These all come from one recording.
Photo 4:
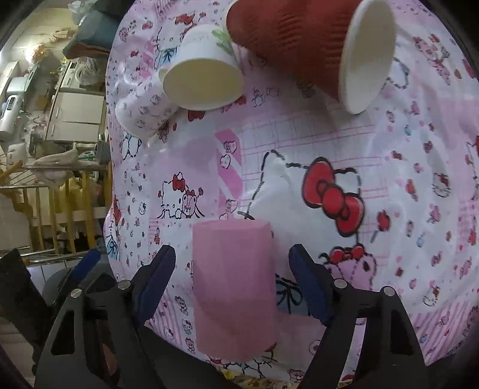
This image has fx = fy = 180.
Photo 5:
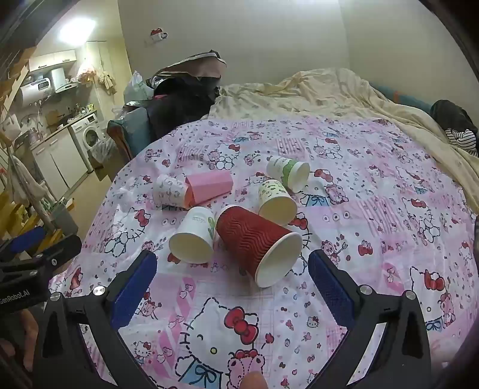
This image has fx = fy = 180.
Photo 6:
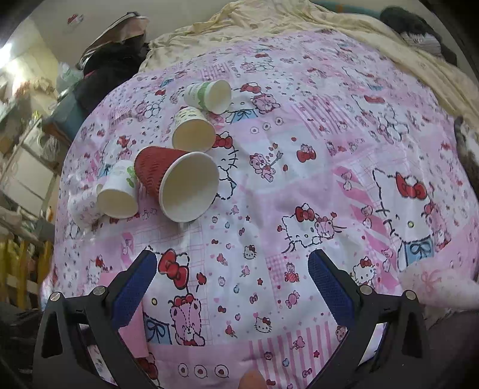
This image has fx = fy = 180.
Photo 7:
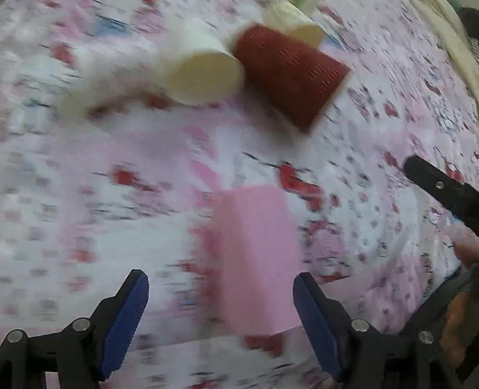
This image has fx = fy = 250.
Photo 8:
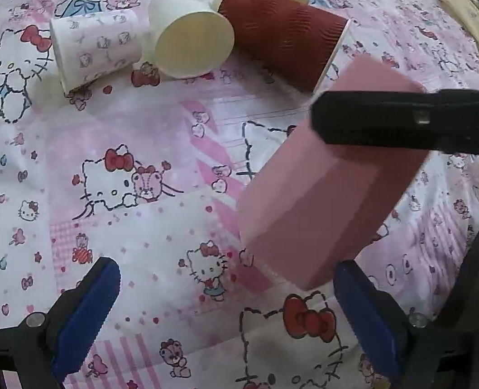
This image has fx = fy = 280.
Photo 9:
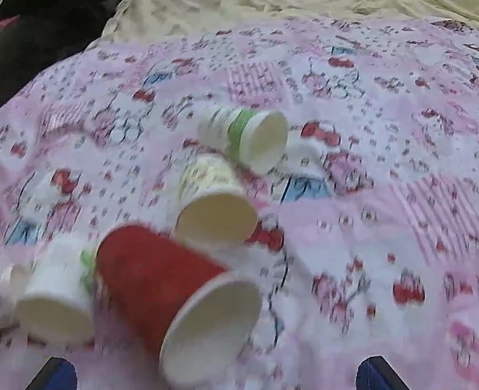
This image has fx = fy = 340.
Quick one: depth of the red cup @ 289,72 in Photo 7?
Roughly 214 mm
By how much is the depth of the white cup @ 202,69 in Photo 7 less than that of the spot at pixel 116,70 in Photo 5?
2029 mm
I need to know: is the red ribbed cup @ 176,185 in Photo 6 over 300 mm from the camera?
Nope
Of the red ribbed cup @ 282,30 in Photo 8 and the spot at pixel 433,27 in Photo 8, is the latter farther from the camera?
Yep
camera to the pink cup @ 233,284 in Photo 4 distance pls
Roughly 100 mm
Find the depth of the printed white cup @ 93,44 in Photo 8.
Roughly 167 mm
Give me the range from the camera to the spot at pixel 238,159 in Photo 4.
Roughly 164 mm
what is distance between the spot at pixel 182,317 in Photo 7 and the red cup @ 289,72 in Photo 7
Roughly 233 mm
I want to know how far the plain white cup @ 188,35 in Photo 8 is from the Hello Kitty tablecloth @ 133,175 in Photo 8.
Roughly 121 mm
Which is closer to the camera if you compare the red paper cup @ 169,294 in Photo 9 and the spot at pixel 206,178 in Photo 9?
The red paper cup @ 169,294 in Photo 9
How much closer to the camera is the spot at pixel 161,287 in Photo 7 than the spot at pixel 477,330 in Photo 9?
35 mm
